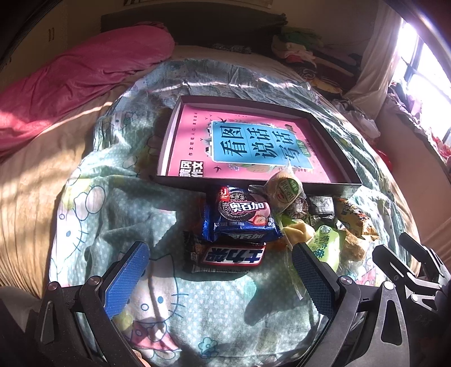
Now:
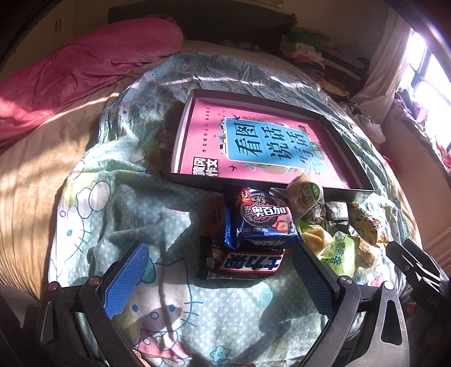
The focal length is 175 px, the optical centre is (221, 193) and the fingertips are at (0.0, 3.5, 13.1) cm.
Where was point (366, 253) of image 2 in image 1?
[354, 246]
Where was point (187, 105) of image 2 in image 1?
[175, 111]
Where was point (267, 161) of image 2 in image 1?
[251, 161]
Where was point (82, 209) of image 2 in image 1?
[80, 212]
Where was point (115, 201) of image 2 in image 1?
[109, 203]
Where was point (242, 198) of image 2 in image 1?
[221, 195]
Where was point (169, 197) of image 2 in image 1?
[157, 198]
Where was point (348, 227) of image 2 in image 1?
[335, 221]
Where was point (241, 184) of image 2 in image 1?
[223, 183]
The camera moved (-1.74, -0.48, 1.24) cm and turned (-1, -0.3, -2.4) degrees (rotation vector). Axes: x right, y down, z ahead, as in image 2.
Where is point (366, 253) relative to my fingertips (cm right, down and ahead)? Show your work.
Match in image 1: (354, 246)
Lens distortion: too large to triangulate
Depth by eye: about 15.4 cm
Right of the camera: about 18.2 cm
Down from the camera: about 7.5 cm
From the fingertips = (right, down, depth) - fingertips = (18.2, 7.5, 15.4) - (0.0, 3.5, 13.1) = (18.2, 4.0, 2.3) cm
Between the fingers? no
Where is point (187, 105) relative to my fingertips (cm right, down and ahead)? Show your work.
Match in image 1: (175, 111)
Lens distortion: too large to triangulate
Depth by eye: about 25.8 cm
Right of the camera: about -5.6 cm
Down from the camera: about -14.4 cm
From the fingertips = (right, down, depth) - fingertips = (-5.6, -14.4, 25.8) - (0.0, 3.5, 13.1) = (-5.6, -17.9, 12.7) cm
Between the fingers? no
